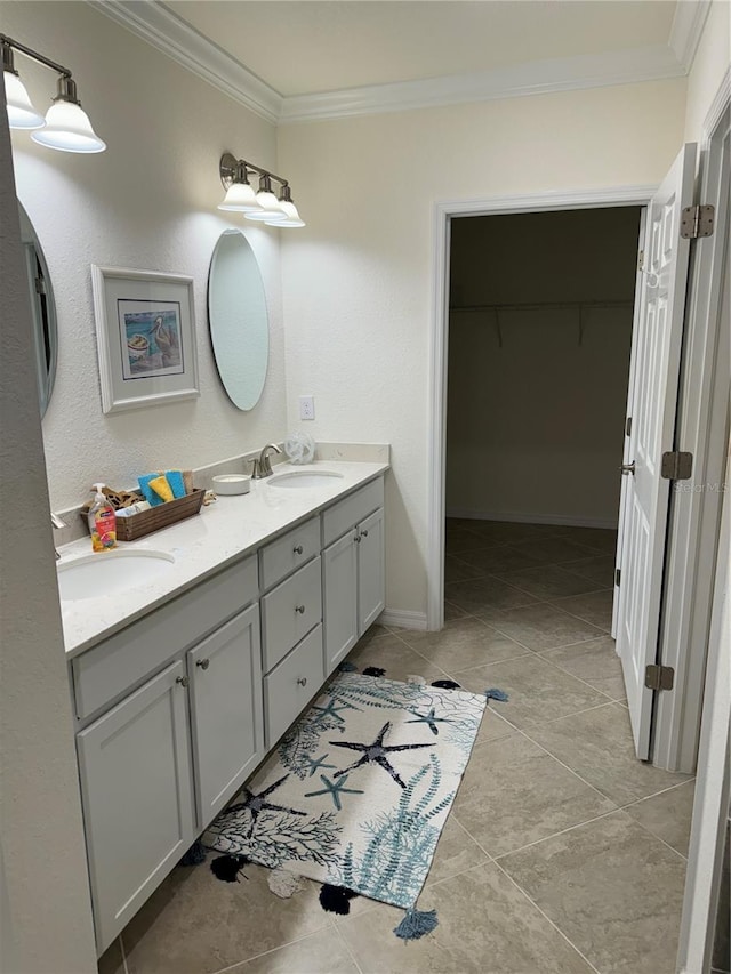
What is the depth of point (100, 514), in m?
2.086
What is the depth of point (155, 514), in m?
2.248
